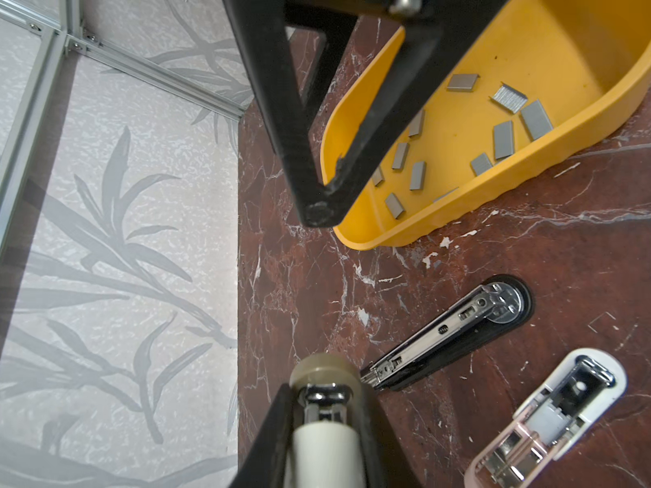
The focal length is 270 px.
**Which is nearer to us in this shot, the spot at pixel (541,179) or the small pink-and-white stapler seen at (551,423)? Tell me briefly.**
the small pink-and-white stapler seen at (551,423)

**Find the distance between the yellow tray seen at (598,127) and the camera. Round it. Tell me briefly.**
15 cm from the camera.

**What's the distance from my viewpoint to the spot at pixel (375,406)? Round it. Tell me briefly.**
8 cm.

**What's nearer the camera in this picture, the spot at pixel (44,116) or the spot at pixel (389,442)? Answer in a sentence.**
That's the spot at pixel (389,442).

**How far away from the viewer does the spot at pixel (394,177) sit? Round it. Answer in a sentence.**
The spot at pixel (394,177) sits about 31 cm away.

